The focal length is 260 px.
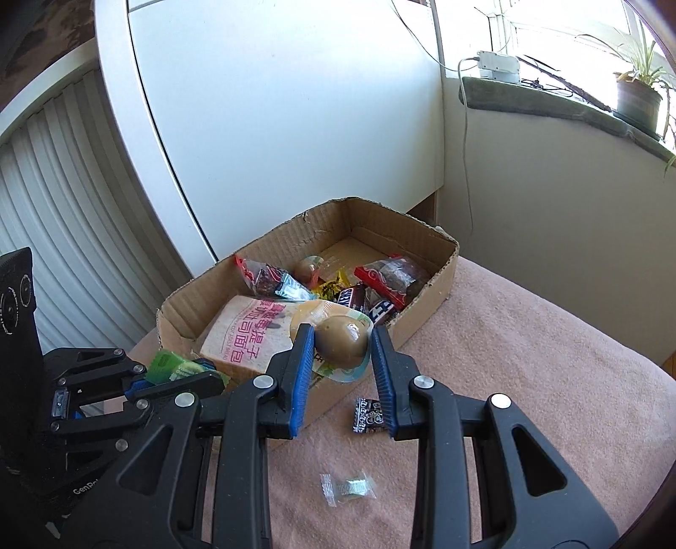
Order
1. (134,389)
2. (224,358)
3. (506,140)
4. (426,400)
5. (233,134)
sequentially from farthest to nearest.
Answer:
(506,140) > (233,134) > (224,358) > (134,389) > (426,400)

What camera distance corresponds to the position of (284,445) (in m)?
0.164

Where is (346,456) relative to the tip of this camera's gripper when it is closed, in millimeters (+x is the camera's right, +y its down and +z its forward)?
(4, 103, 25)

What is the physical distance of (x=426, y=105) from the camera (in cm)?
49.4

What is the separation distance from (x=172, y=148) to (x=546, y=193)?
27.58 inches

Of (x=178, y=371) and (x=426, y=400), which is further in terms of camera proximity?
(x=178, y=371)

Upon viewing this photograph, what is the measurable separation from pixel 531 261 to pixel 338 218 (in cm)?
55.8

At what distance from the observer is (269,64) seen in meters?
0.253

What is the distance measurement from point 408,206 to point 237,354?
21.02 inches

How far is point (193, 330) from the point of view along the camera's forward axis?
0.248 metres

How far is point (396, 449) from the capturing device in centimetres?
15.3

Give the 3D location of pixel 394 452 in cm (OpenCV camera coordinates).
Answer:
(4.0, 13.5, 15.1)

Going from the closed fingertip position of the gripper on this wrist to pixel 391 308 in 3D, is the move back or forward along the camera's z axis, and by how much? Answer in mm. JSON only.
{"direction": "forward", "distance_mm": 88}

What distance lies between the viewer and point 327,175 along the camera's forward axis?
1.326ft

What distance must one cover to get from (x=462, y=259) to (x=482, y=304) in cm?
7.0

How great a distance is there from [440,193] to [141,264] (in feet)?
2.482

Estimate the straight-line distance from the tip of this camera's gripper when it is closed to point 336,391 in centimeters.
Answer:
6.4

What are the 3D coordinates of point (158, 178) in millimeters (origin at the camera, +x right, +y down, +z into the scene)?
(-200, -98, 227)

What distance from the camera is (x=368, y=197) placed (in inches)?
19.49

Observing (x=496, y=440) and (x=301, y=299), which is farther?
(x=301, y=299)

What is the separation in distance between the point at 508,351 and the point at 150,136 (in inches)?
16.25

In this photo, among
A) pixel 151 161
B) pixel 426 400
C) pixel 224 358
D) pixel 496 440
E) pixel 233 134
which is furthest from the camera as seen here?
pixel 233 134

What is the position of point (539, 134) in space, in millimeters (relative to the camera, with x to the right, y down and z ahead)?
(435, -287, 386)

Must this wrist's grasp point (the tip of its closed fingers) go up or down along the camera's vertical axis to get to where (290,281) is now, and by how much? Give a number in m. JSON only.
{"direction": "up", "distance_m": 0.023}

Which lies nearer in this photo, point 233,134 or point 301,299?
point 301,299

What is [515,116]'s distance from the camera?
16.03 inches

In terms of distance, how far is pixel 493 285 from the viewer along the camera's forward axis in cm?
24.4
